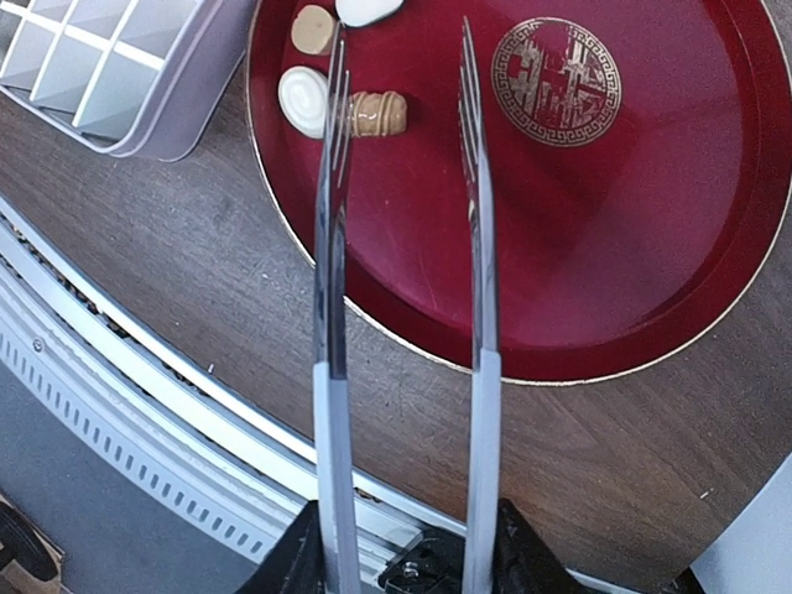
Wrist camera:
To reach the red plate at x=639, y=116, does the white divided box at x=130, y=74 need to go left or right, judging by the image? right
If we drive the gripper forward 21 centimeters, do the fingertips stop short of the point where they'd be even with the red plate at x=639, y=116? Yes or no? no
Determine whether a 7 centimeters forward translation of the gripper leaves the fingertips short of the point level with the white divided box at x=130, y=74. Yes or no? yes
